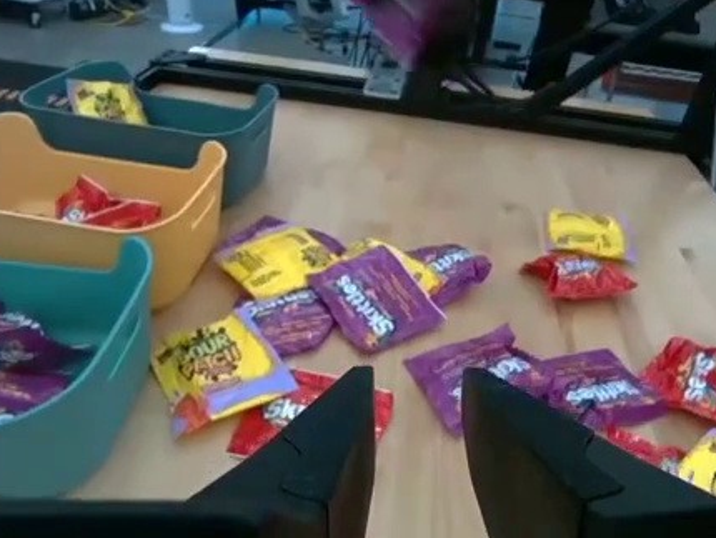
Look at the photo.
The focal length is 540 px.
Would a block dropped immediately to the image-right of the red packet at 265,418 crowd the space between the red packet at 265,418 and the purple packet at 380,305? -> Yes
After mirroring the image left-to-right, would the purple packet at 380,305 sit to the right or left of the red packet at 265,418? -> Left
